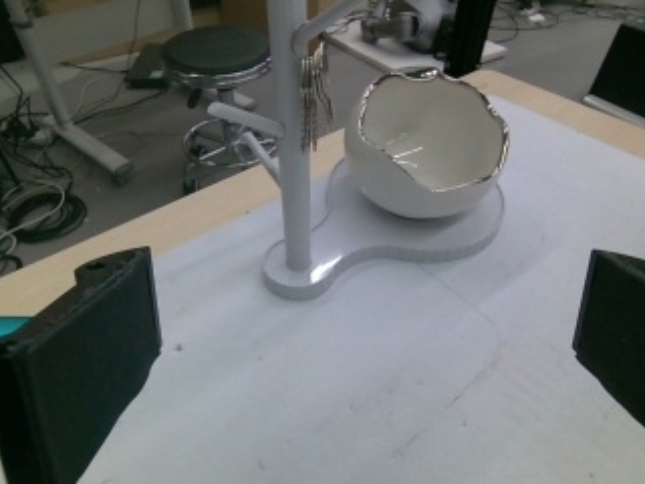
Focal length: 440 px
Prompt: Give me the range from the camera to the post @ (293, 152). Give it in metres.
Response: 0.270

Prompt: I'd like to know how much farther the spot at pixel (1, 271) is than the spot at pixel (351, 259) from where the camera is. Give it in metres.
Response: 0.834

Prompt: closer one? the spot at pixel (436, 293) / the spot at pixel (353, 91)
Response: spot at pixel (436, 293)

